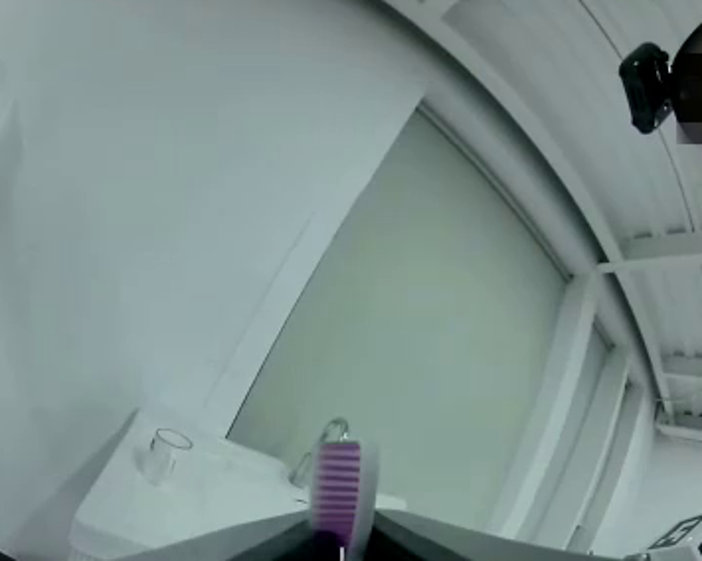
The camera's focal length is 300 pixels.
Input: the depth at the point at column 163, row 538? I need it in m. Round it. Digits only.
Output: 0.27
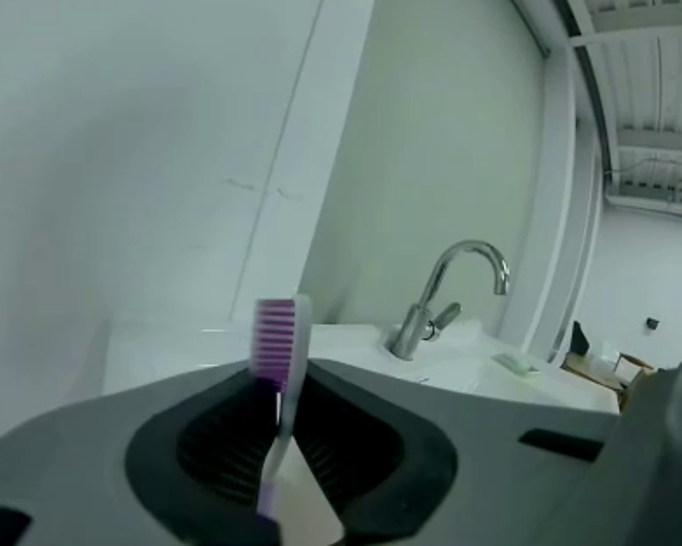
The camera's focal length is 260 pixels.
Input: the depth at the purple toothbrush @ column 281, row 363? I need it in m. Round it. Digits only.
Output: 0.09
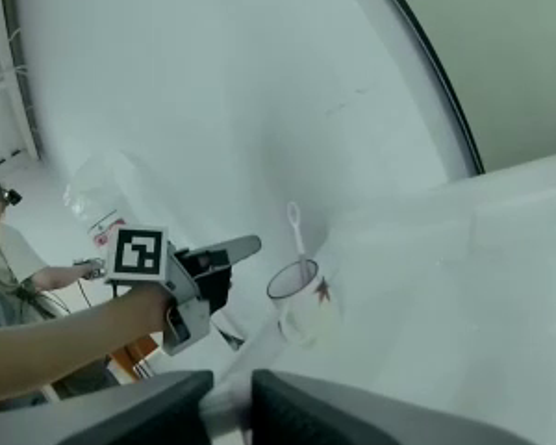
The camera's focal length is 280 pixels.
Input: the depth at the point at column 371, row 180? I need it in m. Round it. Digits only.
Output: 0.52
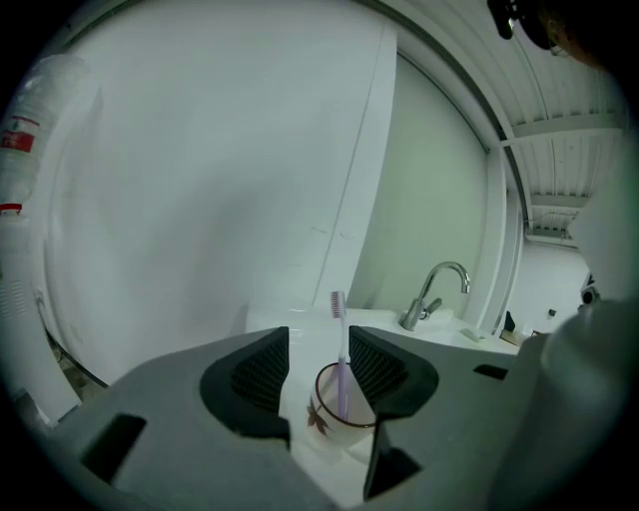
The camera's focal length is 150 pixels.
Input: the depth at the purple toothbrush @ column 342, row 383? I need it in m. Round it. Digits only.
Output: 0.12
